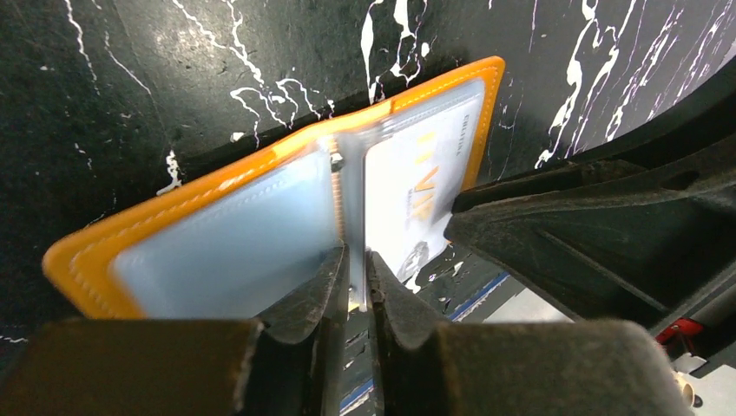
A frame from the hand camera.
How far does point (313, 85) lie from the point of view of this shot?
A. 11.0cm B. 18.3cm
A. 11.0cm
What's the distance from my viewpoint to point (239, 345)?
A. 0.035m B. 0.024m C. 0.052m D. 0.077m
A. 0.035m
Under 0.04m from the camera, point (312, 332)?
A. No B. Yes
A. No
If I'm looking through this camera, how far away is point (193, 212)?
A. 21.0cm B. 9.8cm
B. 9.8cm
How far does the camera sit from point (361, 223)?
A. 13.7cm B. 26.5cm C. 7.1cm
A. 13.7cm
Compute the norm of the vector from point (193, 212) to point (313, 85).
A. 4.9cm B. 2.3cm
A. 4.9cm
